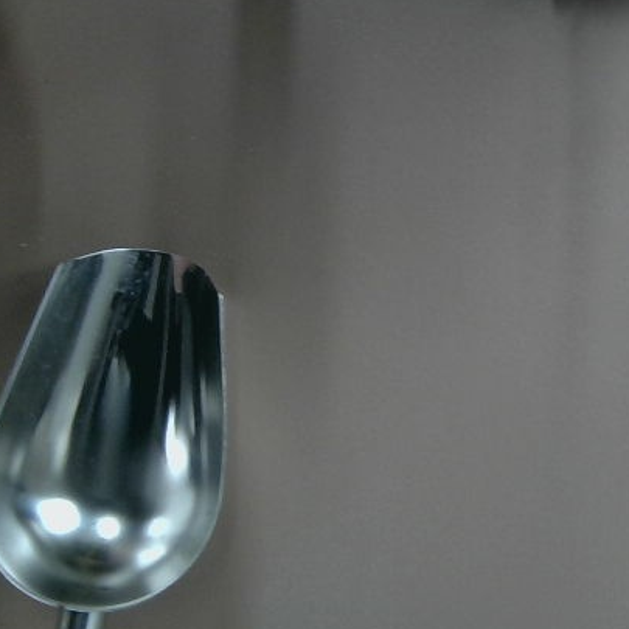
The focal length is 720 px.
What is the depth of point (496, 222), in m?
0.330
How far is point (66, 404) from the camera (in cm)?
29.0
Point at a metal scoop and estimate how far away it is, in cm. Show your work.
Pixel: (98, 486)
Opposite edges: (53, 604), (184, 260)
Span in the image = √((184 - 53)² + (604 - 260)²) = 368 px
Actual span ≈ 14.9 cm
Distance from the camera = focal length × actual span / span in the image = 720 × 14.9 / 368 = 29.2 cm
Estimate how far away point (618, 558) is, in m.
0.345
